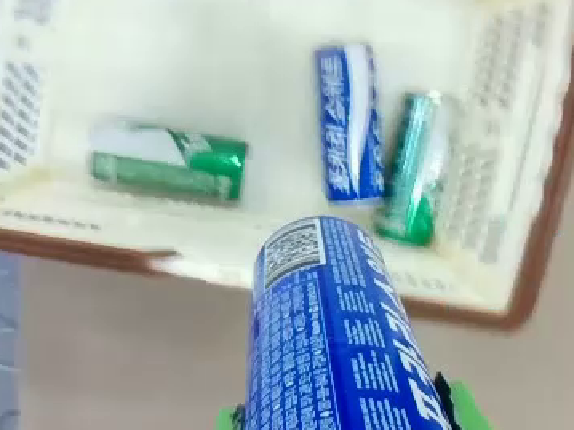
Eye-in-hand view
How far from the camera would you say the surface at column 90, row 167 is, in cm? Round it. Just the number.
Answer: 47
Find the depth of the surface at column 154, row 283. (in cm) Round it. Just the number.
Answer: 53
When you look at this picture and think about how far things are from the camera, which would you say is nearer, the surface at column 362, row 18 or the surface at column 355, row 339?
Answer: surface at column 355, row 339
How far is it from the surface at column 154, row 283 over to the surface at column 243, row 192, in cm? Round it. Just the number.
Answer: 12
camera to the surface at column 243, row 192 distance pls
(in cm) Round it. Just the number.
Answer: 52
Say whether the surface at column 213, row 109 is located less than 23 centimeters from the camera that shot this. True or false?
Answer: False.
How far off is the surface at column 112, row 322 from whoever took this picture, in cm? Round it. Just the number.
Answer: 54
